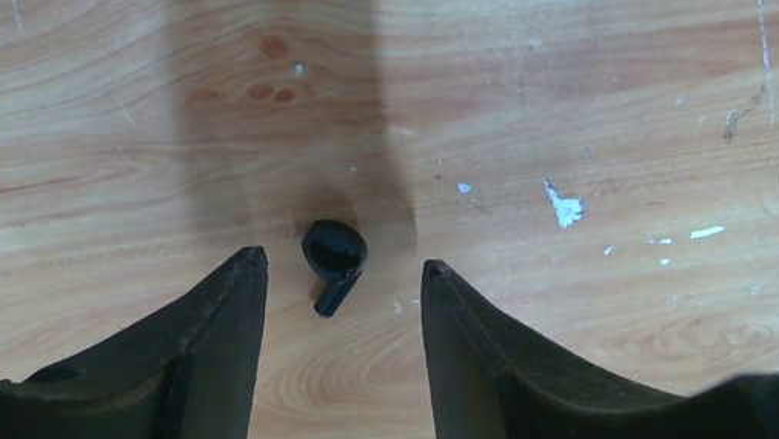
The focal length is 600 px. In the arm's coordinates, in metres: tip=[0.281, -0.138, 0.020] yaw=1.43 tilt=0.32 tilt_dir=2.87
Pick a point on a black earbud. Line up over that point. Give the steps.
Black earbud: at (334, 248)
Going straight down, the gripper lands at: (338, 256)
Error right in the picture ≈ -0.001 m
Error up in the picture ≈ 0.001 m
Picture right, in the arm's axes = (cos(yaw), sin(yaw)) = (cos(1.43), sin(1.43)) = (0.140, 0.990)
Picture up, in the arm's axes = (-sin(yaw), cos(yaw)) = (-0.990, 0.140)
Move = error right · picture right + error up · picture up = -0.001 · (0.140, 0.990) + 0.001 · (-0.990, 0.140) = (-0.001, -0.001) m
Goal = tip + move = (0.281, -0.138) + (-0.001, -0.001) = (0.280, -0.139) m
Distance to move = √((-0.001)² + (-0.001)²) = 0.001 m
Lined up before the move (within 0.02 m)? 0.001 < 0.02, so yes
